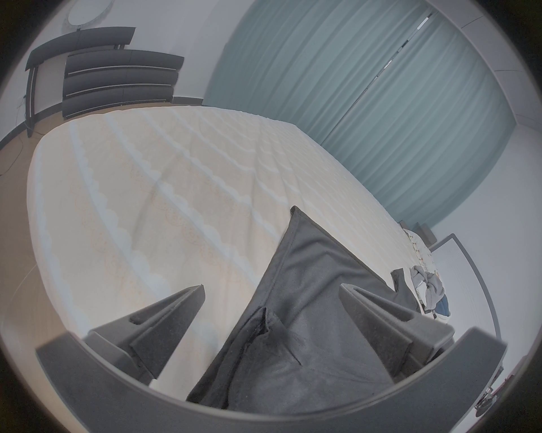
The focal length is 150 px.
I'm checking: the surface at <365, 204> further than 1500 millimeters from the camera? Return JSON.
Answer:
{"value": false}
I'm checking: the surface at <335, 214> further than 500 millimeters from the camera? Return JSON.
Answer:
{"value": false}
I'm checking: the surface at <227, 348> further than 66 millimeters from the camera? Return JSON.
Answer:
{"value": true}
I'm checking: the surface at <249, 281> further than 70 millimeters from the camera? Return JSON.
Answer:
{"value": true}
I'm checking: the surface at <163, 101> further than 800 millimeters from the camera? Return JSON.
Answer:
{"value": true}
I'm checking: the surface at <157, 177> further than 80 millimeters from the camera? Return JSON.
Answer:
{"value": true}
What's the z-distance of the surface at <282, 349> from the camera, in millimetres? Return JSON.
Answer:
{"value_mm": 115}
